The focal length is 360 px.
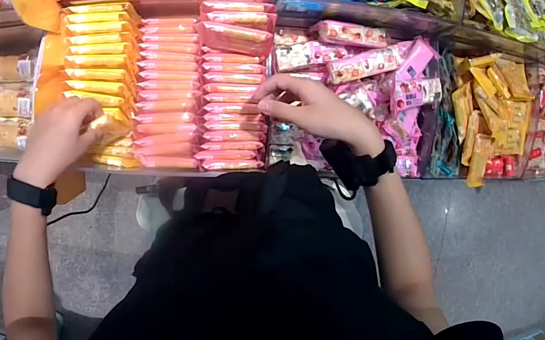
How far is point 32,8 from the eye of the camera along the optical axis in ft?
1.07

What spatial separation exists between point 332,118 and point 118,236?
1.23m

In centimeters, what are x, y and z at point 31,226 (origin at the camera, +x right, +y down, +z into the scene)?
(-24.6, 6.5, 30.7)

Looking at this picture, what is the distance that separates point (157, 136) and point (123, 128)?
6.1 cm

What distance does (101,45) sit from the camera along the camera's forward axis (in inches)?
16.54

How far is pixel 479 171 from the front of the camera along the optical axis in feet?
2.01

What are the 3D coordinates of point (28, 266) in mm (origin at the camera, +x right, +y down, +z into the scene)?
(-251, 111, 307)

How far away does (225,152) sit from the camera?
0.53 meters

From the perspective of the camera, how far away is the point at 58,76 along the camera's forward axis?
0.42 metres

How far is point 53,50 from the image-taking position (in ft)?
1.34

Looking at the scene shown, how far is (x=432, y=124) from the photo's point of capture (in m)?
0.58

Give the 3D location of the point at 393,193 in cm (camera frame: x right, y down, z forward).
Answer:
(13.3, 2.6, 37.1)

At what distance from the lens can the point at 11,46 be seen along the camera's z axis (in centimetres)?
57.5

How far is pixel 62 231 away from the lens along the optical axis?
129.9 cm
